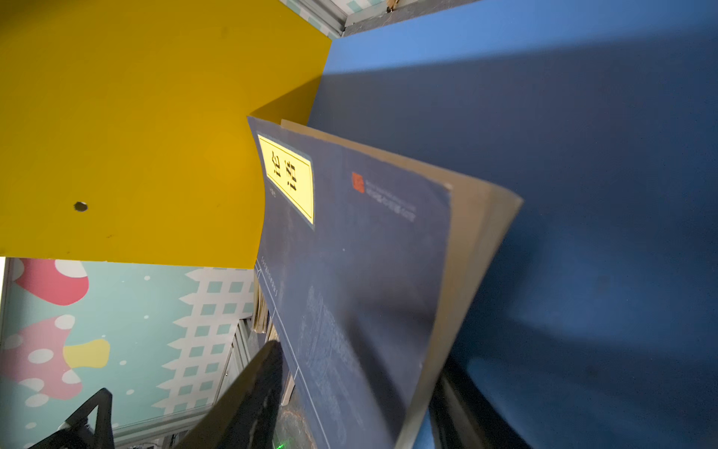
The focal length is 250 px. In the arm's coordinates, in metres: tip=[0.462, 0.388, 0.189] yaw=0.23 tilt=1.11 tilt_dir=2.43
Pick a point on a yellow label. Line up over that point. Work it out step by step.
Yellow label: at (288, 169)
Spot straight below the gripper: (361, 356)
Error right in the image ≈ -0.046 m
Error up in the image ≈ 0.092 m
Image right, in the arm's axes = (cos(yaw), sin(yaw)) = (cos(0.23), sin(0.23)) = (0.974, 0.228)
Image up, in the arm's axes = (-sin(yaw), cos(yaw)) = (-0.228, 0.974)
Move = error right × image right + error up × image up = -0.046 × (0.974, 0.228) + 0.092 × (-0.228, 0.974) = (-0.066, 0.079) m
New position = tip + move = (0.462, 0.388) + (-0.066, 0.079) = (0.396, 0.467) m
Length of the move = √((-0.066)² + 0.079²) = 0.103 m
Lined up to begin with (within 0.02 m)? 0.103 ≥ 0.02, so no
